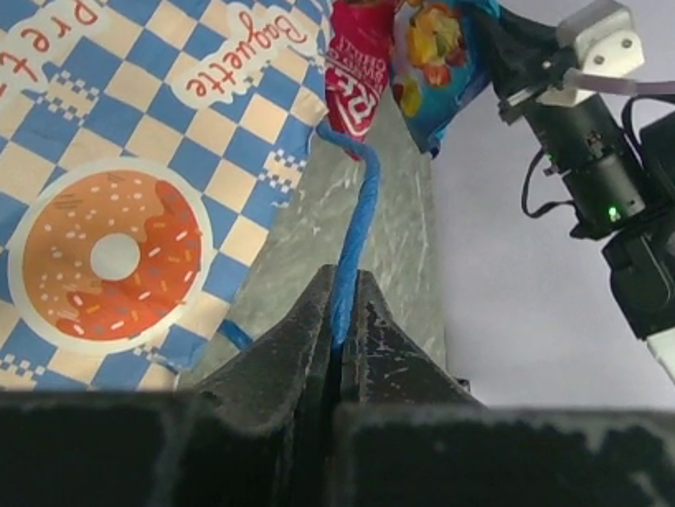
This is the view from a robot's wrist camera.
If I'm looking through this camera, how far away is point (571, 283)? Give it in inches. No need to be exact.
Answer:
33 inches
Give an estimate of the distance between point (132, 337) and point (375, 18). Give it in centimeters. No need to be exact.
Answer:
51 centimeters
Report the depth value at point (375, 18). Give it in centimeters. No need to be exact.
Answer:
61 centimeters
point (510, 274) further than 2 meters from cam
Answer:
no
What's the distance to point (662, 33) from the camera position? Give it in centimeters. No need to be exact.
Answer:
70 centimeters
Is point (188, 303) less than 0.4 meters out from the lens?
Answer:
yes
